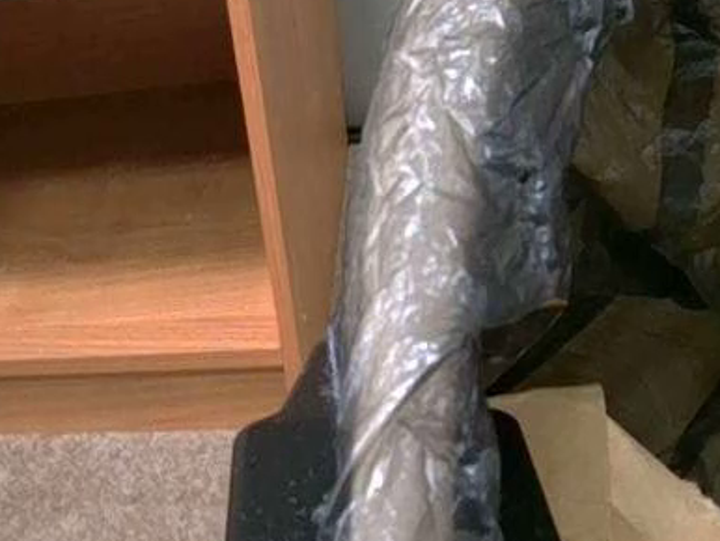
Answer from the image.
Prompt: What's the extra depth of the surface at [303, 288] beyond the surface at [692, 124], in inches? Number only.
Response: 16.0

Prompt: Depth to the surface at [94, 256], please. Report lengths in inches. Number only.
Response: 27.0

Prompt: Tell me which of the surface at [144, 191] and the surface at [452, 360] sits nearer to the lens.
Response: surface at [452, 360]

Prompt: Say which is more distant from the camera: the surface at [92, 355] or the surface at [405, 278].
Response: surface at [92, 355]

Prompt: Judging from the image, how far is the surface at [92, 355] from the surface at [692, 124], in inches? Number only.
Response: 19.1

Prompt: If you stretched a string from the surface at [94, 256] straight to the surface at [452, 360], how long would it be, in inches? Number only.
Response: 24.4

